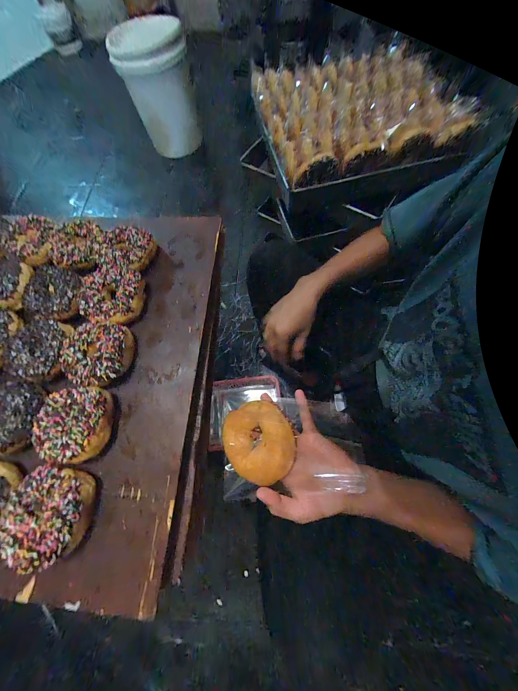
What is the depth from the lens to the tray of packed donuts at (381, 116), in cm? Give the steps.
Edge pixels: (274, 150), (479, 101)
Actual size across the view ~ 47.3 cm
Apparent size = sqrt((479 - 274)**2 + (150 - 101)**2) = 211 px
Focal length ~ 230 px
Depth = focal length * actual size / apparent size = 230 * 47.3 / 211 = 51.6 cm
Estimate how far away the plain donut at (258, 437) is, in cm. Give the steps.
Edge pixels: (267, 397), (267, 487)
Actual size across the view ~ 11.0 cm
Apparent size = 487 - 397 = 90 px
Depth = focal length * actual size / apparent size = 230 * 11.0 / 90 = 28.1 cm
